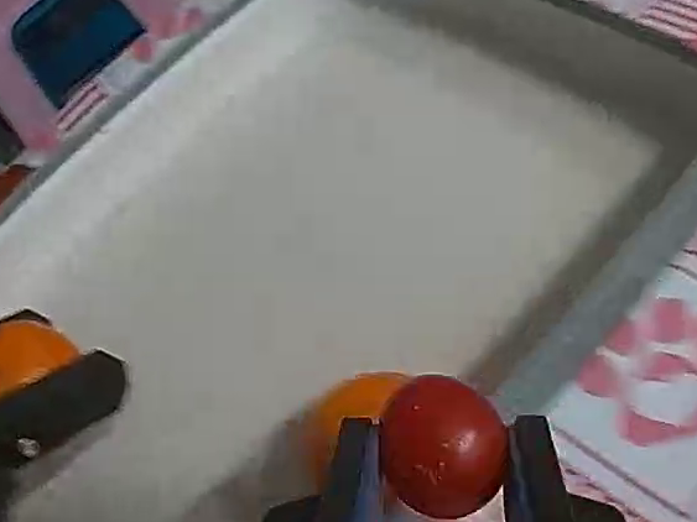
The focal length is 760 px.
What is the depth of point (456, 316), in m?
0.23
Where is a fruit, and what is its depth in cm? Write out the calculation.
Position in the image: (357, 391)
Endpoints: (306, 458), (380, 372)
Apparent span = √((380 - 306)² + (458 - 372)²) = 113 px
True span ≈ 2.9 cm
Distance = focal length · true span / apparent span = 760 · 2.9 / 113 = 19.5 cm
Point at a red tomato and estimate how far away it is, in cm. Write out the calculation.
Position in the image: (446, 447)
Endpoints: (443, 376), (443, 518)
Apparent span = 518 - 376 = 142 px
True span ≈ 2.2 cm
Distance = focal length · true span / apparent span = 760 · 2.2 / 142 = 11.8 cm
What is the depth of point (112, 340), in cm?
26.2
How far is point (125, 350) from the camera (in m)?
0.26
